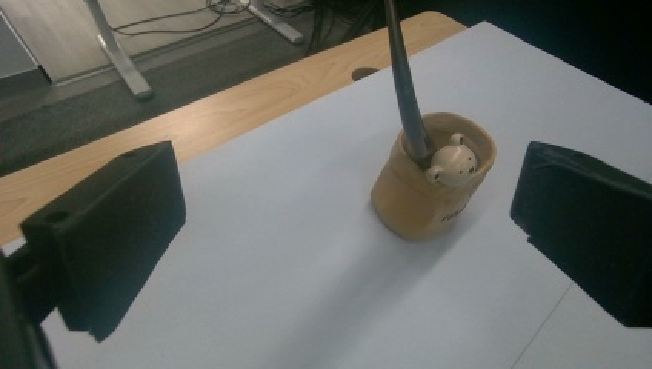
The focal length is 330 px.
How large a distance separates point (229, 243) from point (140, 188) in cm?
20.7

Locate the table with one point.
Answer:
(269, 292)

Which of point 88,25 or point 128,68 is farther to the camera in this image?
point 88,25

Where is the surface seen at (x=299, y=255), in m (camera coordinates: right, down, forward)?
(-0.022, 0.057, 0.268)

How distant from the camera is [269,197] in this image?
30.0cm

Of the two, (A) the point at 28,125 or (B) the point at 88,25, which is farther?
(B) the point at 88,25

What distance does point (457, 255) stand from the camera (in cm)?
27.9

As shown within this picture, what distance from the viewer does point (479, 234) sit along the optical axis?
11.57 inches

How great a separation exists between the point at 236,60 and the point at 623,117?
143.0 centimetres

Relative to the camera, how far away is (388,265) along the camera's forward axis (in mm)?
269

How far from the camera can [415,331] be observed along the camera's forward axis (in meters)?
0.240

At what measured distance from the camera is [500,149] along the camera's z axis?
360mm

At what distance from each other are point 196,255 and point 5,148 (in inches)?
51.41

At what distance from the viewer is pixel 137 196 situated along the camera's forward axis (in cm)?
7.0

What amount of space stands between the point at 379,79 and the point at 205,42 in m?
1.431

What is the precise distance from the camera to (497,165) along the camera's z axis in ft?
1.136

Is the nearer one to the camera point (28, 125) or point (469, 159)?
point (469, 159)

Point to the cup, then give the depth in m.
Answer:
(431, 188), 0.231 m

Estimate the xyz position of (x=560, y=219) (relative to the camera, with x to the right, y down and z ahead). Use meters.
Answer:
(0.052, 0.008, 0.074)
